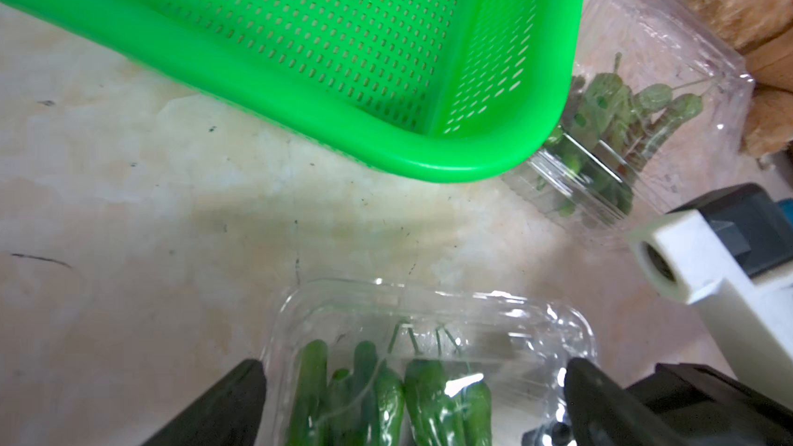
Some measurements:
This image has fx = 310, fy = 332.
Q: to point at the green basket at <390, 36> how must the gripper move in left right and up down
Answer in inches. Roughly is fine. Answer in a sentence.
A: To line the gripper up with the green basket at <390, 36>, it should move 1 inch to the left and 3 inches up.
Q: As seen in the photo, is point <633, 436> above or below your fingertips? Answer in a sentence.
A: In the photo, point <633, 436> is below the fingertips.
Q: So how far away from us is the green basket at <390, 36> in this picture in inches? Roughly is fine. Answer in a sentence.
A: The distance between the lens and the green basket at <390, 36> is 9 inches.
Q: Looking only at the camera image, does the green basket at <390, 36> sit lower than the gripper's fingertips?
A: No.
